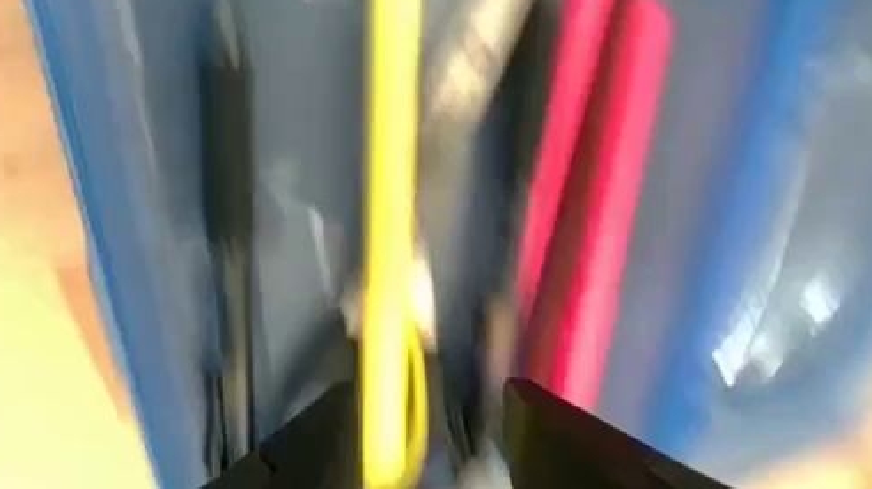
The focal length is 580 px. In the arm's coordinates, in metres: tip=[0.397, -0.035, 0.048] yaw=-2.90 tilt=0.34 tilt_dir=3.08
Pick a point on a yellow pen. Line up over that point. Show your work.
Yellow pen: pixel (394, 247)
Going straight down, the gripper lands at: (382, 330)
Error right in the picture ≈ 0.004 m
Error up in the picture ≈ 0.019 m
Picture right, in the arm's axes = (cos(yaw), sin(yaw)) = (cos(-2.90), sin(-2.90)) = (-0.971, -0.239)
Picture up, in the arm's axes = (-sin(yaw), cos(yaw)) = (0.239, -0.971)
Move = error right * picture right + error up * picture up = 0.004 * (-0.971, -0.239) + 0.019 * (0.239, -0.971) = (0.001, -0.019) m
Target = tip + move = (0.397, -0.035) + (0.001, -0.019) = (0.398, -0.054) m
Length of the move = sqrt(0.001^2 + (-0.019)^2) = 0.019 m
Already lined up (within 0.02 m)? 0.019 < 0.02, so yes
